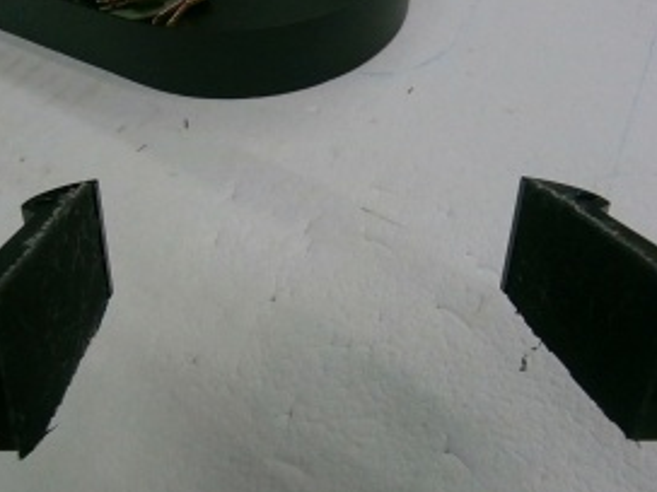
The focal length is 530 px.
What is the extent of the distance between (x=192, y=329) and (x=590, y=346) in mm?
95

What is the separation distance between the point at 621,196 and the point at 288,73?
12.0 cm

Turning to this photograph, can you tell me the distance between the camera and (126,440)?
12.3cm

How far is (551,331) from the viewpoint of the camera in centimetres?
9.8

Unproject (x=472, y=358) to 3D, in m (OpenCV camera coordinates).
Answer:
(0.037, 0.029, 0.142)

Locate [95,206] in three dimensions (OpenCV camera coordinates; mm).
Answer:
(-44, -8, 95)

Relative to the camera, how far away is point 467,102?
204mm

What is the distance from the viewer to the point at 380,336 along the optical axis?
0.14 metres

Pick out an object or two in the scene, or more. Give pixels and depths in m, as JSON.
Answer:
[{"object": "tray", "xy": [237, 66], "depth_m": 0.190}]

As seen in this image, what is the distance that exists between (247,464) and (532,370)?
7.5cm

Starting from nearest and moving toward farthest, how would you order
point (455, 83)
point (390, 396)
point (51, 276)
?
point (51, 276) < point (390, 396) < point (455, 83)

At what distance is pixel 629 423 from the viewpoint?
0.265 feet

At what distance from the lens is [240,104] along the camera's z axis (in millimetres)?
199

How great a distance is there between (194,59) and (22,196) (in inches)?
3.08

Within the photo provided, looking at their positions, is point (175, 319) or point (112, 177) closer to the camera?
point (175, 319)

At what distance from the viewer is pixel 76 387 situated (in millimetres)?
130

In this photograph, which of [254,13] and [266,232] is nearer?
[266,232]

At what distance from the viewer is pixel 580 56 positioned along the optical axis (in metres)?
0.22
